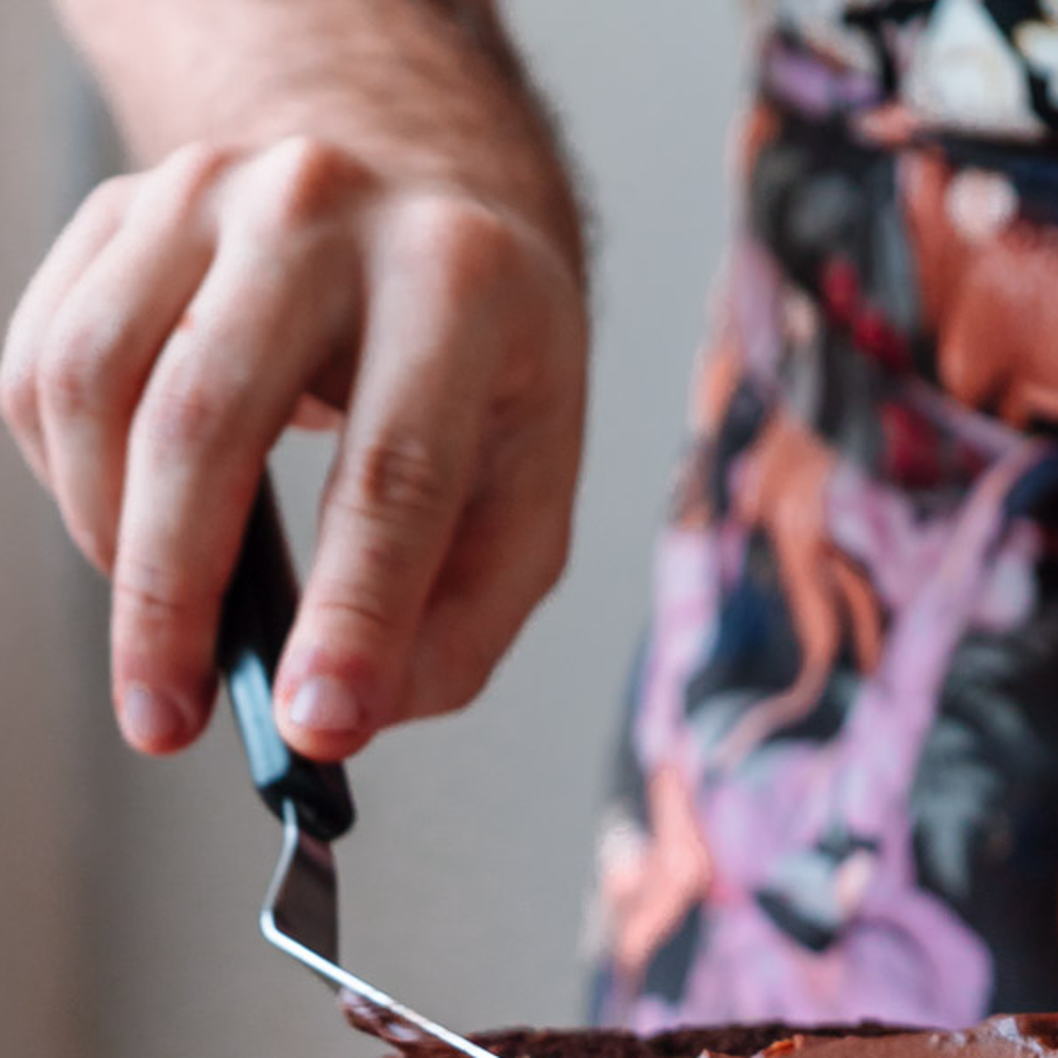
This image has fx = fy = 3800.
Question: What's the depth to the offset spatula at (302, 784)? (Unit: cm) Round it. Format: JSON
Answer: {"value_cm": 63}

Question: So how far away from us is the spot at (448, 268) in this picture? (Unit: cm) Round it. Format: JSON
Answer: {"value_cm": 63}

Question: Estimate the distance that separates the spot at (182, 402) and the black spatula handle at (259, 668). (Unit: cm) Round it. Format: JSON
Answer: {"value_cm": 5}

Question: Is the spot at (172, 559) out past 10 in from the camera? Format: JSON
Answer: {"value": true}

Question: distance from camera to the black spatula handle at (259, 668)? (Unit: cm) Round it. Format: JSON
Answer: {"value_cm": 64}

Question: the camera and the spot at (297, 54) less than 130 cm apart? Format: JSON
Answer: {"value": true}

